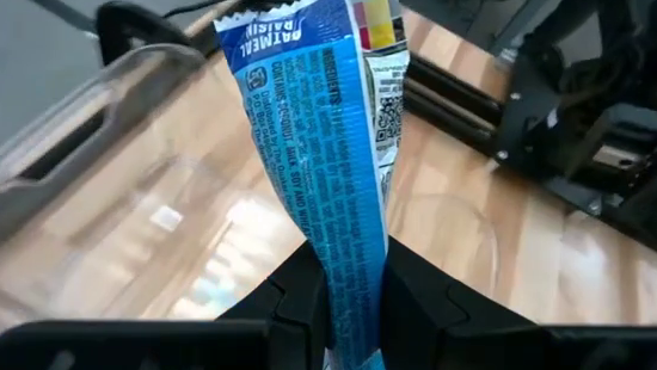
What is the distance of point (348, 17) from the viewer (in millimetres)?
71

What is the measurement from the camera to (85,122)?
0.984 feet

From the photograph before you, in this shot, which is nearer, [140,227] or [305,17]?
[305,17]

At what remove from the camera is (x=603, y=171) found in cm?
22.5

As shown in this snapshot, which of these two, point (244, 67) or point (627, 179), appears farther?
point (627, 179)

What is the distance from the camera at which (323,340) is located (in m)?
0.079

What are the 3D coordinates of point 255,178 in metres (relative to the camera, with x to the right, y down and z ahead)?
(-0.063, -0.006, 0.327)

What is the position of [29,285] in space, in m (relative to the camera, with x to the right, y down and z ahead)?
(-0.191, 0.065, 0.239)

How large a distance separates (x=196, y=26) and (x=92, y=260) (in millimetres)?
243

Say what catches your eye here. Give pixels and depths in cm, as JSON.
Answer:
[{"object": "blue bar", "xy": [331, 143], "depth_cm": 7.6}]

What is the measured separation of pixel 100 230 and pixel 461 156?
339 mm

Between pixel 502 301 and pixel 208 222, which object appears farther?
pixel 502 301

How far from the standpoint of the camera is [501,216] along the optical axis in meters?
0.383

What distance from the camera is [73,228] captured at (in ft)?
0.865

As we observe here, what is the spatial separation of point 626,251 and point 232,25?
1.573 feet

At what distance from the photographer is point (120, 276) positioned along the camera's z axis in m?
0.257

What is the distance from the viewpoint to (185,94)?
0.350m

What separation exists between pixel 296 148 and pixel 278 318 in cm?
3.3
